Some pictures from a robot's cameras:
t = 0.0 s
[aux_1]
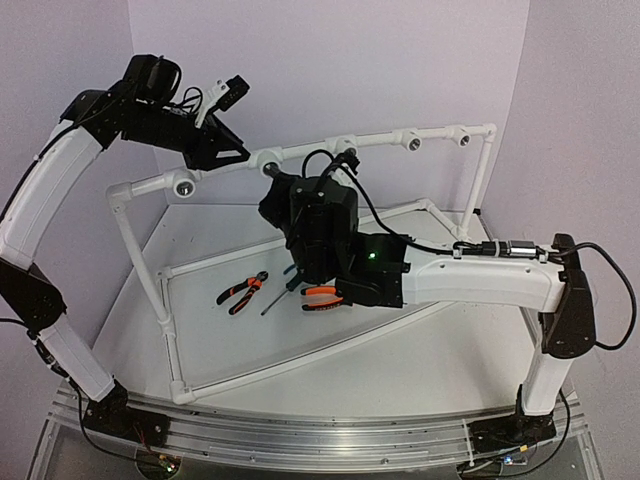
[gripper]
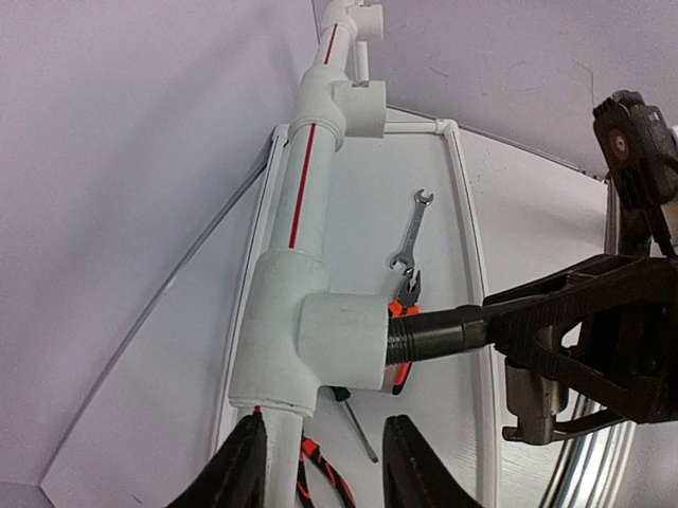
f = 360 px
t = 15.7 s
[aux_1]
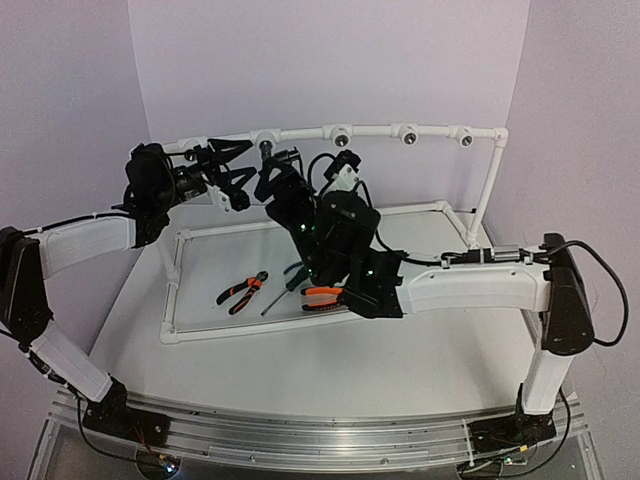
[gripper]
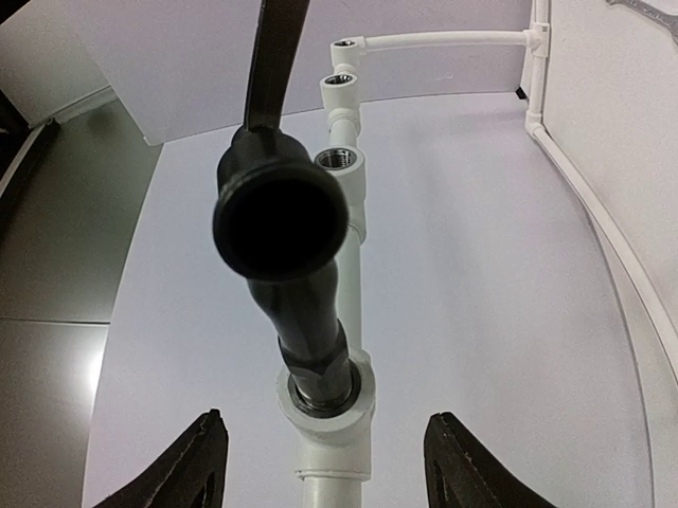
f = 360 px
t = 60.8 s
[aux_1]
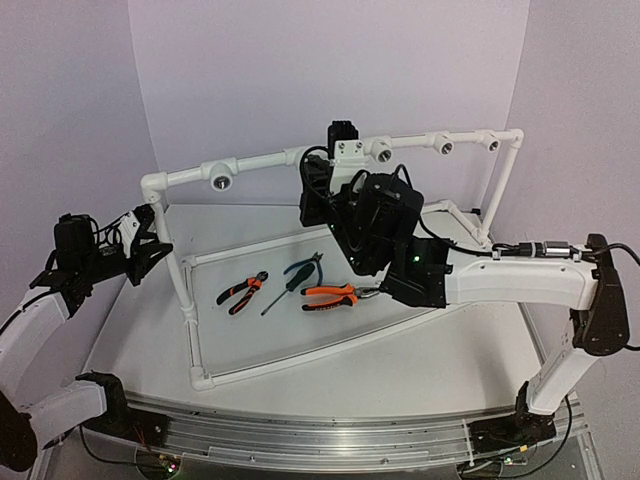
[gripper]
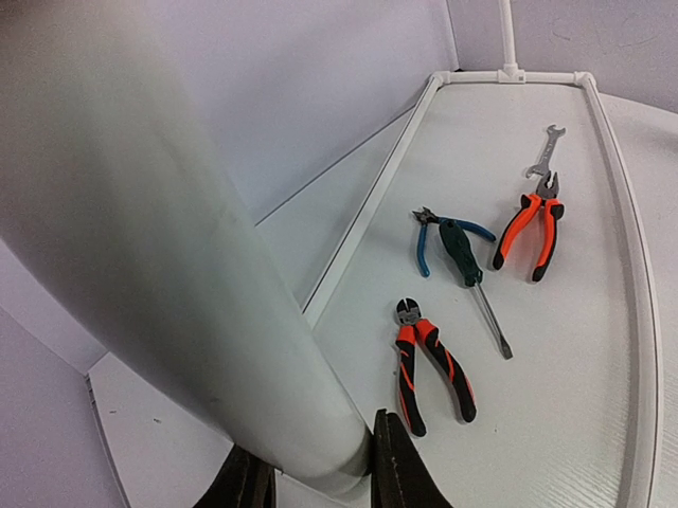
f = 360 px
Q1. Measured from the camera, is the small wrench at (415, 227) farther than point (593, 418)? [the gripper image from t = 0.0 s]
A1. Yes.

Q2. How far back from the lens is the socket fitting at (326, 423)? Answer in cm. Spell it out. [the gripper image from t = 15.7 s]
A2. Twelve centimetres.

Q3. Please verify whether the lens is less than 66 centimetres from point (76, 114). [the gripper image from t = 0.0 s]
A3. Yes.

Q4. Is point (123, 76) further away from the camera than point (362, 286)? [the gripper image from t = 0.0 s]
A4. No.

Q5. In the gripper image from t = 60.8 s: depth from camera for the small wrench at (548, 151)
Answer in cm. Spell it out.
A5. Fifty-two centimetres.

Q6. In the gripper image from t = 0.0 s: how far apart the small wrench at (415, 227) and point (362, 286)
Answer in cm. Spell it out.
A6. Fifteen centimetres.

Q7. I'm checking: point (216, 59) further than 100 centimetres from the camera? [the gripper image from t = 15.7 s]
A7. No.

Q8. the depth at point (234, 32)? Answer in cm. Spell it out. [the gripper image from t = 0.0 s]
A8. Fifty-seven centimetres.

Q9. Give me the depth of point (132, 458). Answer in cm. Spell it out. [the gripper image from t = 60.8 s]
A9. Thirty-six centimetres.

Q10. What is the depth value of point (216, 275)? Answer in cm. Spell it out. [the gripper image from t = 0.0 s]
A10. Sixty-three centimetres.

